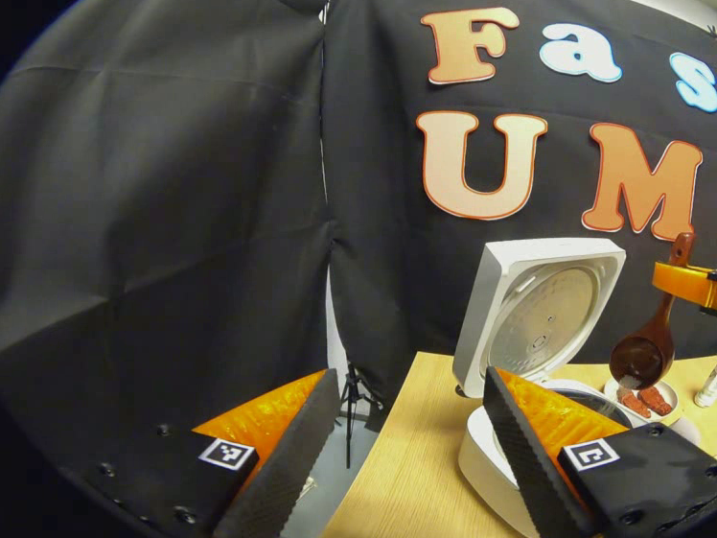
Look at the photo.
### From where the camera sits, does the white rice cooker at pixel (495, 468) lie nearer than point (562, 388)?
yes

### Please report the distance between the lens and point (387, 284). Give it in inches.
I'd estimate 36.7 inches.

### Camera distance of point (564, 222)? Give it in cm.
The camera is 60.7 centimeters from point (564, 222).

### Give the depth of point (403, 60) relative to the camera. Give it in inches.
Approximately 26.6 inches.

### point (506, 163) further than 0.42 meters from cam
yes

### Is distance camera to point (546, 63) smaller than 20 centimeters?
no

